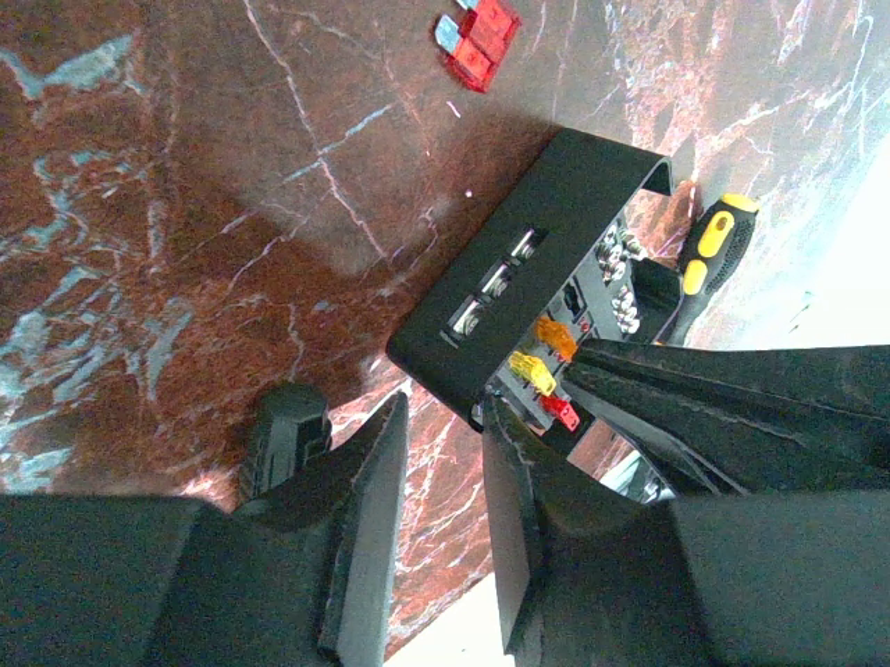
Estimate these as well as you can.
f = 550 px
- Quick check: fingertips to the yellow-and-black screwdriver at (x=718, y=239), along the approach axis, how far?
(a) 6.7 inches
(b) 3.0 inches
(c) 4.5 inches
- c
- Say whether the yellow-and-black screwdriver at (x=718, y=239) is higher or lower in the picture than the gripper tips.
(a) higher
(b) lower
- a
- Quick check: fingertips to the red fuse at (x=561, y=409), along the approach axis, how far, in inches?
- 0.6 inches
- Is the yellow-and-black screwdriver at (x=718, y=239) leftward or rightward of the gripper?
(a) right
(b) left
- a
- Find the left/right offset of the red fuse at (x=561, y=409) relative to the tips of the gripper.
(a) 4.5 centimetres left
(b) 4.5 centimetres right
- b
